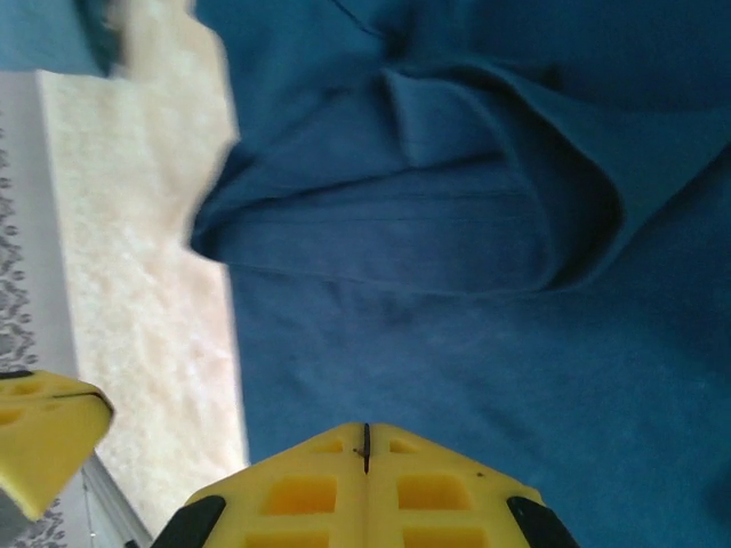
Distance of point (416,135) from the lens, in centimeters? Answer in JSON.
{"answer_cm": 12.0}
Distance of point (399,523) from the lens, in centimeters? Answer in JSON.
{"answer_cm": 5.7}
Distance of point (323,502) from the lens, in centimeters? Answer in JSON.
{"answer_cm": 7.1}
